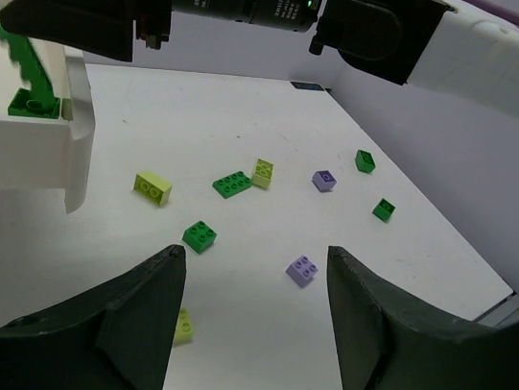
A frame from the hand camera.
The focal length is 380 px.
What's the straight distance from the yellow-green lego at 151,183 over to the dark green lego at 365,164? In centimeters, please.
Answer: Around 48 cm.
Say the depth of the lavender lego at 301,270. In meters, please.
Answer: 0.53 m or so.
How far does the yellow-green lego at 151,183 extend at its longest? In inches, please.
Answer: Around 2 in long.
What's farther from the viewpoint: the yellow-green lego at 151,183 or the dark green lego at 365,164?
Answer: That would be the dark green lego.
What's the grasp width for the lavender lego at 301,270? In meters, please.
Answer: Best guess: 0.03 m.
